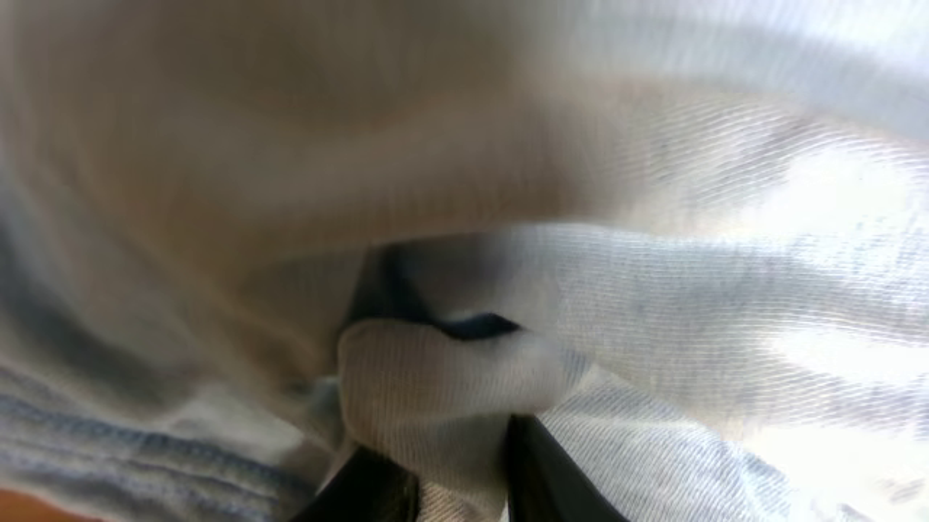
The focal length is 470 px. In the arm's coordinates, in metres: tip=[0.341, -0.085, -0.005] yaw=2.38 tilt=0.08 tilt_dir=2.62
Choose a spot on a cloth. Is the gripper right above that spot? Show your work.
Cloth: at (627, 167)
Going straight down, the gripper lands at: (460, 429)
Offset right in the picture ≈ 0.027 m
Offset up in the picture ≈ 0.053 m
Picture right, in the arm's axes = (cos(yaw), sin(yaw)) = (cos(2.38), sin(2.38)) = (-0.724, 0.690)
Picture up, in the arm's axes = (-sin(yaw), cos(yaw)) = (-0.690, -0.724)
Move = offset right · picture right + offset up · picture up = 0.027 · (-0.724, 0.690) + 0.053 · (-0.690, -0.724) = (-0.056, -0.020) m
Target = tip + move = (0.341, -0.085) + (-0.056, -0.020) = (0.285, -0.105) m
Distance to move = √((-0.056)² + (-0.020)²) = 0.059 m
Lined up (within 0.02 m)? 0.059 ≥ 0.02, so no
